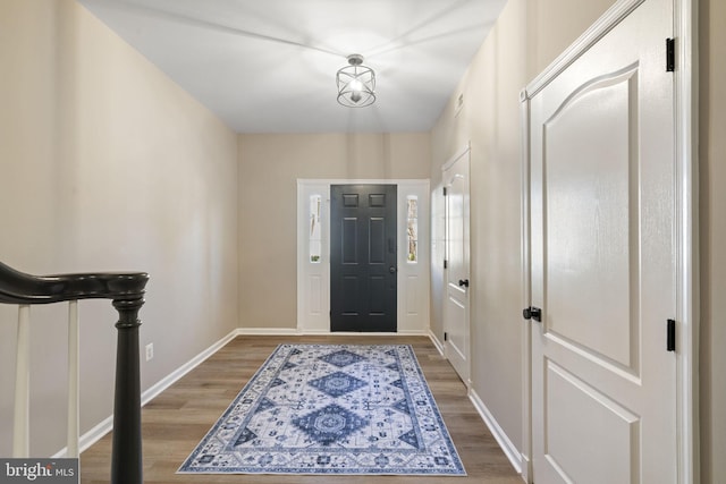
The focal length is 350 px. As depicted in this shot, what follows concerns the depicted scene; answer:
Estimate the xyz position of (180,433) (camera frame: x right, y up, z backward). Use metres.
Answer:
(-1.20, -1.26, -2.34)

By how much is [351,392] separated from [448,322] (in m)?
1.30

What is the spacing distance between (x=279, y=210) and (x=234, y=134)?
115cm

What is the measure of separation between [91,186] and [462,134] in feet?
9.26

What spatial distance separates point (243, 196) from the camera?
15.6 ft

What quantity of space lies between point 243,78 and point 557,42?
256 cm

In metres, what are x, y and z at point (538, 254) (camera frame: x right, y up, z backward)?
(0.86, -0.06, -1.75)

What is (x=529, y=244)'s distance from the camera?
6.01 ft

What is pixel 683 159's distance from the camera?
95 centimetres

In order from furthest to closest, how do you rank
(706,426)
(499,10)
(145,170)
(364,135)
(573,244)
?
(364,135)
(145,170)
(499,10)
(573,244)
(706,426)

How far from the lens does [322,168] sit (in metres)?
4.75

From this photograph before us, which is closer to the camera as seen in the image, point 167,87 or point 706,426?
point 706,426

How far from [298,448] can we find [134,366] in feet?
4.86

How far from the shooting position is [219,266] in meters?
4.20

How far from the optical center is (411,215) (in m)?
4.75

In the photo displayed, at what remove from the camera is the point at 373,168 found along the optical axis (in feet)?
15.5

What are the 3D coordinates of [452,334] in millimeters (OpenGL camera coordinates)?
(886, -925, -3527)

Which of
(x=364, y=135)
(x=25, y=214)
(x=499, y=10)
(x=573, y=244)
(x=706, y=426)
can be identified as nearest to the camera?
(x=706, y=426)

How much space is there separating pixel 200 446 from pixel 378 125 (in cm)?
371

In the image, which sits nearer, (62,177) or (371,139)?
(62,177)

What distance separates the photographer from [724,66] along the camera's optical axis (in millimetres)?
869

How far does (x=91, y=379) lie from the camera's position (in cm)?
224
